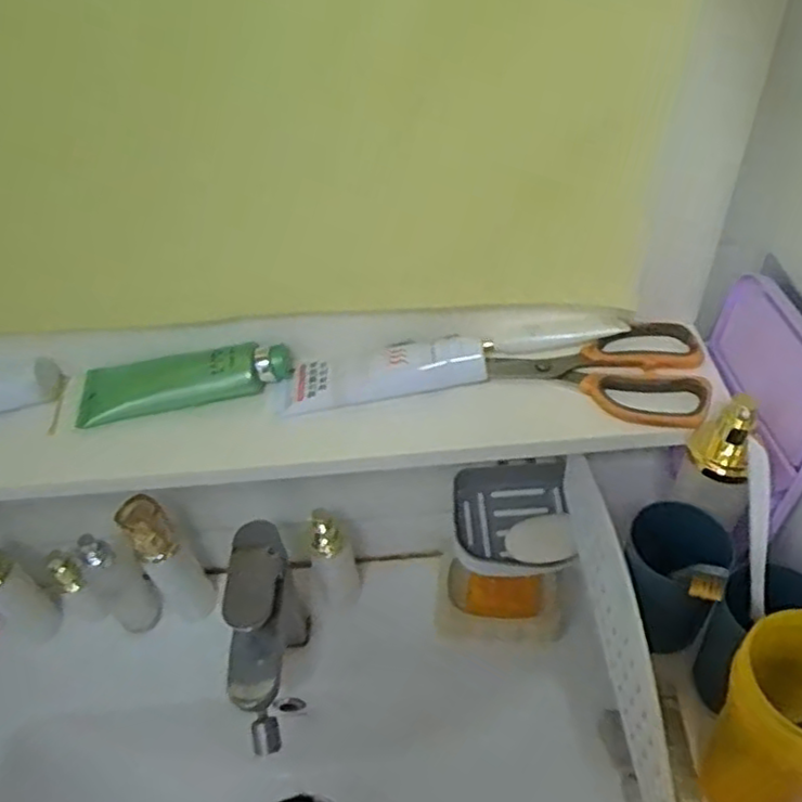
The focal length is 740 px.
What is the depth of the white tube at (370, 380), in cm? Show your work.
Endpoints: (279, 391), (486, 354)
True size: about 15.0 cm
Apparent size = sqrt((486 - 279)^2 + (391 - 354)^2) = 210 px
Distance = focal length * true size / apparent size = 740 * 15.0 / 210 = 52.9 cm
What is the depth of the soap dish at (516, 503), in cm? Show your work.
Endpoints: (452, 511), (567, 511)
True size: about 10.4 cm
Apparent size = 567 - 452 = 115 px
Distance = focal length * true size / apparent size = 740 * 10.4 / 115 = 66.9 cm
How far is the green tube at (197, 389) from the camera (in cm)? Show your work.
Endpoints: (79, 402), (293, 358)
True size: about 16.0 cm
Apparent size = sqrt((293 - 79)^2 + (402 - 358)^2) = 218 px
Distance = focal length * true size / apparent size = 740 * 16.0 / 218 = 54.3 cm
